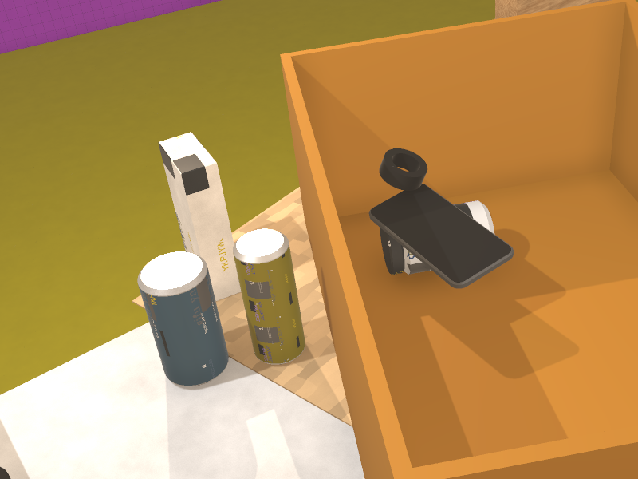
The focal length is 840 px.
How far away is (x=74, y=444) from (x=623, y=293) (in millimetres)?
564

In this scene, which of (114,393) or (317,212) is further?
(114,393)

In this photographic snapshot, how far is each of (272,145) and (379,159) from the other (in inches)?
73.93

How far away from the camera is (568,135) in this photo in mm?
1024

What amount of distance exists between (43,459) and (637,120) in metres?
0.727

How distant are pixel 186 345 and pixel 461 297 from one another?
29.4 cm

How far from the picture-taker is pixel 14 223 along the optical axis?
262.8cm

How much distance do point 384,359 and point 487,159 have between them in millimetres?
327

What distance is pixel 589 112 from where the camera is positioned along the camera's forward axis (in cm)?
101.1

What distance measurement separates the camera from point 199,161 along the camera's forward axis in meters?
0.857

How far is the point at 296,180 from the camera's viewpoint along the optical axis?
8.684 ft

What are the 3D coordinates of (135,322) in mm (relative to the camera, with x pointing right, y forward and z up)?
(-469, 2155, -213)

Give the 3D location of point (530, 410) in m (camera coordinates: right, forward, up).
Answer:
(0.189, 0.751, -0.153)

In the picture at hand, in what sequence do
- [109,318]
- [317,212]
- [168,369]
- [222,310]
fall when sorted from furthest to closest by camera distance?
[109,318]
[222,310]
[168,369]
[317,212]

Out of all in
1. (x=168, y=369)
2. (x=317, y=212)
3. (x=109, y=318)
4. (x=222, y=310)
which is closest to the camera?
(x=317, y=212)

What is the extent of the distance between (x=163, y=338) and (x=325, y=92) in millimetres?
338

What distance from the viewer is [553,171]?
3.446 ft

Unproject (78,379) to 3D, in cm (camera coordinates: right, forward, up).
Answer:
(-24.6, 86.1, -14.3)

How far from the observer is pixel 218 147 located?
9.485 ft

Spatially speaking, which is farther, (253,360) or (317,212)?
(253,360)

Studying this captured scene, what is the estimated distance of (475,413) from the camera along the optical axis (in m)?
0.756

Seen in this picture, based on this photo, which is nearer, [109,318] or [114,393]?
[114,393]

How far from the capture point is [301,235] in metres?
1.025
